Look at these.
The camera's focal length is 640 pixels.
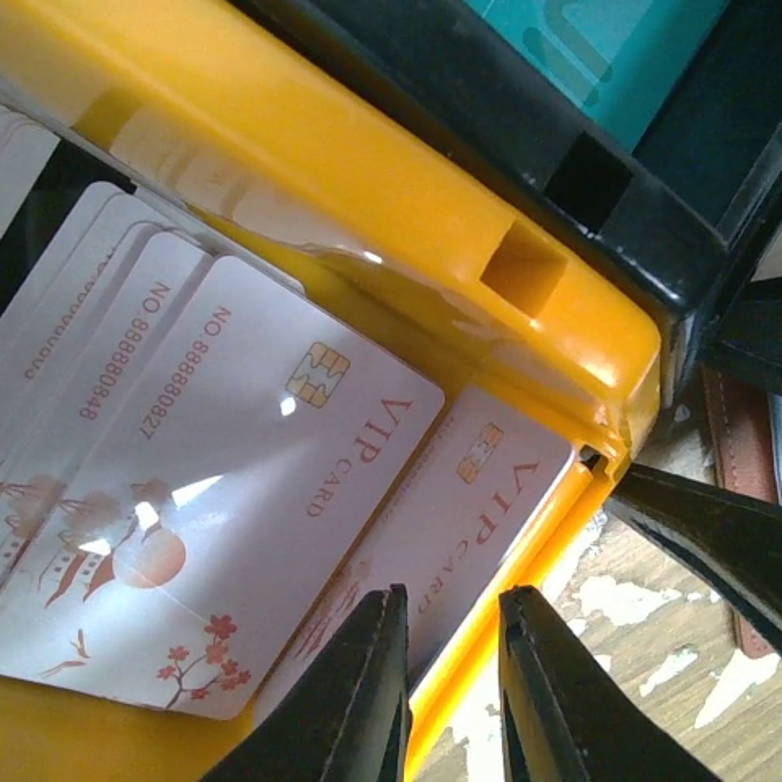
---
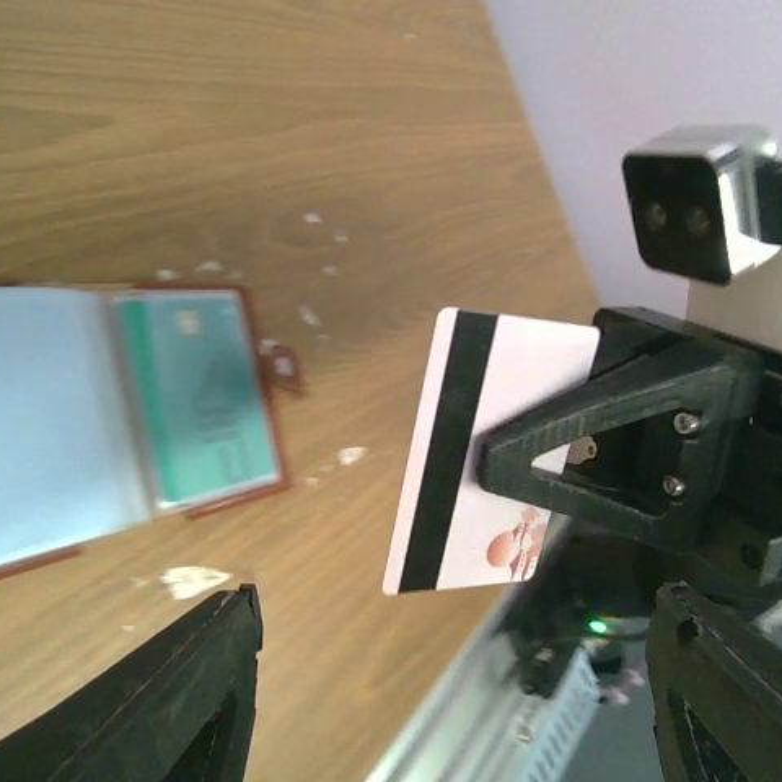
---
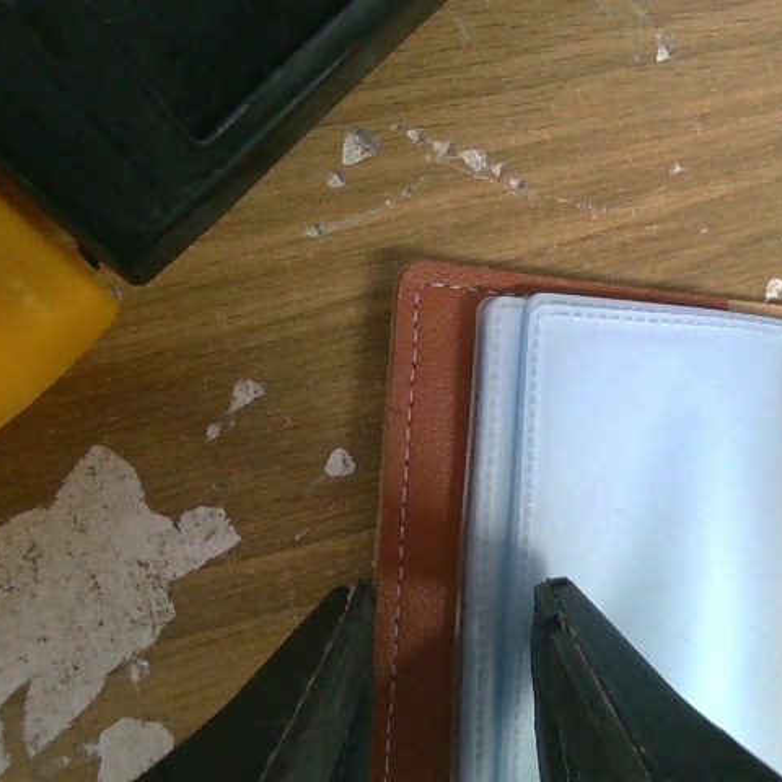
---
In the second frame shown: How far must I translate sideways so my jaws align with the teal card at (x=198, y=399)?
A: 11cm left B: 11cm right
A

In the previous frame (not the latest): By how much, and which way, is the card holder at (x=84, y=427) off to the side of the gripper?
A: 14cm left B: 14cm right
A

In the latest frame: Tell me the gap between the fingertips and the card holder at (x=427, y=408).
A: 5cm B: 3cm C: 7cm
B

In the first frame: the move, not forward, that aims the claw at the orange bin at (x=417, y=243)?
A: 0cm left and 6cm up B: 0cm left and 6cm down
A

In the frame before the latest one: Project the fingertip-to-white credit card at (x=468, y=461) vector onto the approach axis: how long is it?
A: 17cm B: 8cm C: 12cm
B

